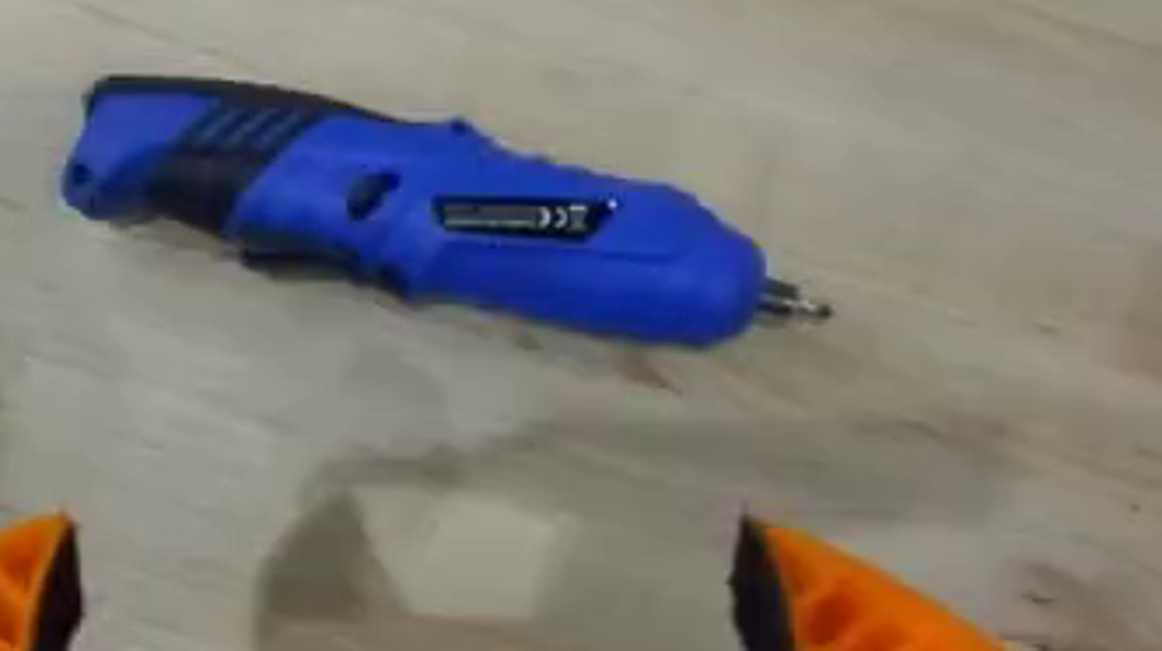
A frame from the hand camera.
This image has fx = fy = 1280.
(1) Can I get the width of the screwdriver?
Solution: About 2.0 in, judging by the image.
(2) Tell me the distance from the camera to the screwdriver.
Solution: Estimated at 14.1 in.
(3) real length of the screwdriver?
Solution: Best guess, 7.9 in.
